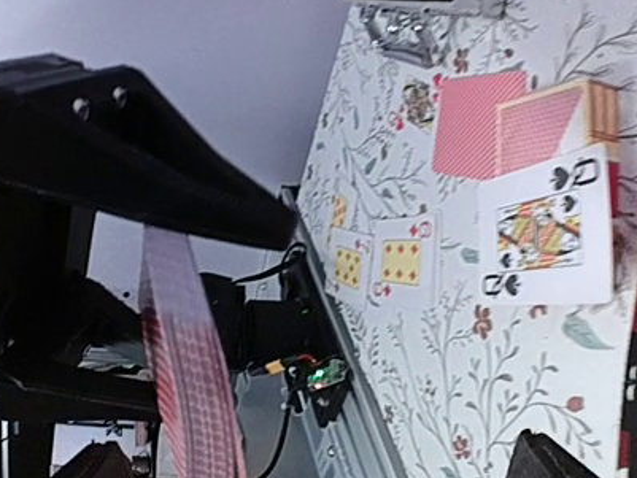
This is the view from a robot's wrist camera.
As far as I can tell, the point at (498,7) is 0.280 m from the camera.
The point at (564,286) appears at a camera distance of 0.209 m.
Comparing how far the point at (315,240) and the point at (521,132) are from the camera, the nearer is the point at (521,132).
